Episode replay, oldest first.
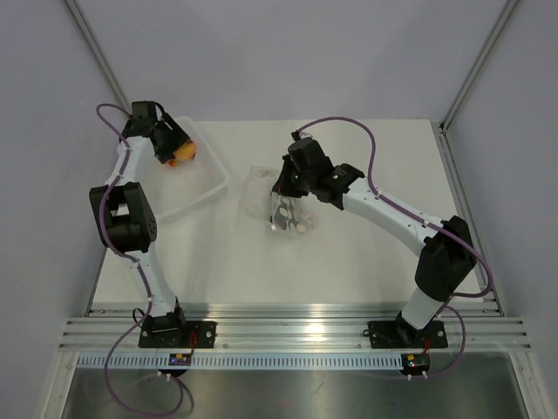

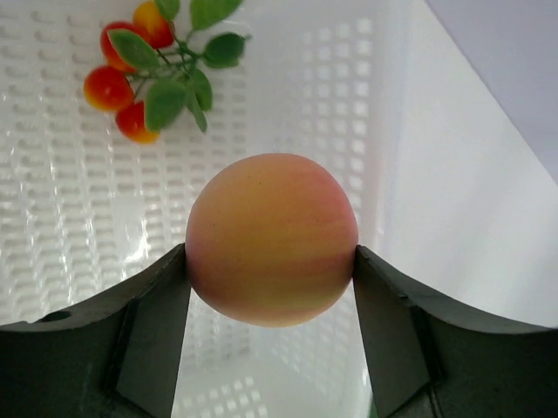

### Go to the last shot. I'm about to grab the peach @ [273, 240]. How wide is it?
approx. 66 millimetres

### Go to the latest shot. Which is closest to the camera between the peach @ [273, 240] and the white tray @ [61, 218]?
the peach

